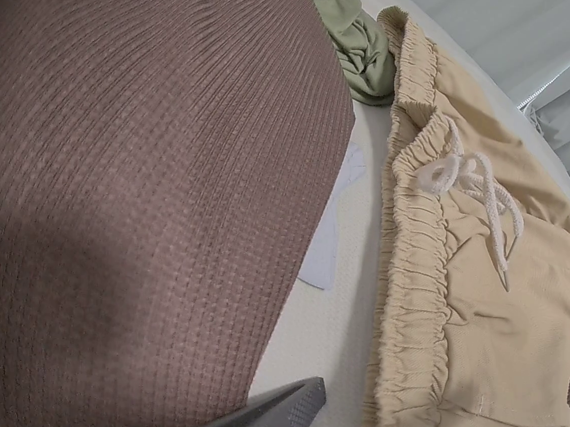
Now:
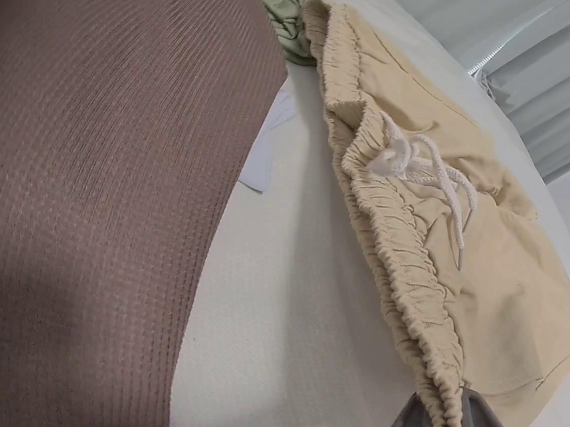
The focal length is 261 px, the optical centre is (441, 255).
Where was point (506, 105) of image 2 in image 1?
[554, 141]
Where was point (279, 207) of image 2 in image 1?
[352, 311]
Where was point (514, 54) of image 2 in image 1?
[564, 89]
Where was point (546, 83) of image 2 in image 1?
out of view
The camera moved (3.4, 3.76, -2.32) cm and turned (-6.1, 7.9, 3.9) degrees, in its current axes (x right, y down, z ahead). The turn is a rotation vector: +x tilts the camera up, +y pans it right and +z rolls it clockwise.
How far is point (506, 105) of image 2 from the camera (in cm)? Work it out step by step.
Same point in image 1: (554, 141)
Lens distortion: too large to triangulate
Estimated depth ≈ 145.5 cm
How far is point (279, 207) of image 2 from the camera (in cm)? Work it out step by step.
Same point in image 1: (352, 311)
Lens distortion: too large to triangulate
Estimated depth ≈ 11.4 cm
